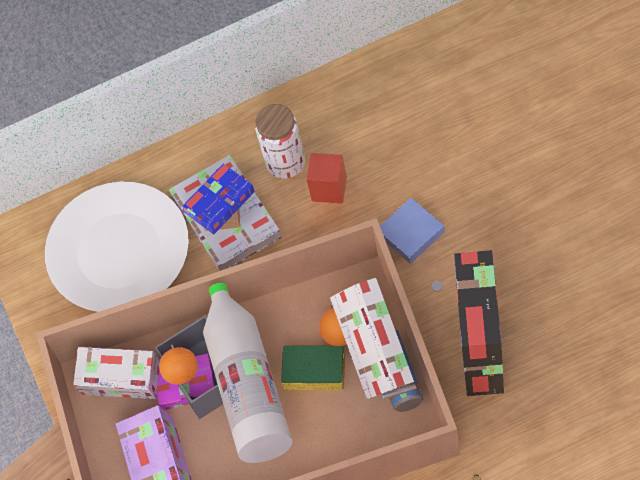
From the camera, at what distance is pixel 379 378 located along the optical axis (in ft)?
9.334

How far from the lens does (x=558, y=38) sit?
3.226 meters

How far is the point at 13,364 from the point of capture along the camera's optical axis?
3.859 meters

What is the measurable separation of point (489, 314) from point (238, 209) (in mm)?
551

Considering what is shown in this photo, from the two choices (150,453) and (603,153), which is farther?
(603,153)

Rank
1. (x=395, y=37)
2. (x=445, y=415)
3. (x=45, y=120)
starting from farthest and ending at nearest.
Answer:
(x=395, y=37) → (x=45, y=120) → (x=445, y=415)

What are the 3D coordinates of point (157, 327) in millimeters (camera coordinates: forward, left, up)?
(3037, 279, -150)

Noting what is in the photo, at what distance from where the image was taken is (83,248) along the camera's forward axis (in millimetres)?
3137

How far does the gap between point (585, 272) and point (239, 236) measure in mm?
601

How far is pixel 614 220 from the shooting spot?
3049 mm

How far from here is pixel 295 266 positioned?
118.17 inches

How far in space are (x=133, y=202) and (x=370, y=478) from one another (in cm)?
68.6

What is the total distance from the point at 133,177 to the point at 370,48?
497 millimetres

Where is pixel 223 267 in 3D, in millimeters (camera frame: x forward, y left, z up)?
(3083, 168, -48)

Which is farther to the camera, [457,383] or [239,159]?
[239,159]

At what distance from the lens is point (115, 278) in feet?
10.180

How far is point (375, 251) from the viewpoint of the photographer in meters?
3.046
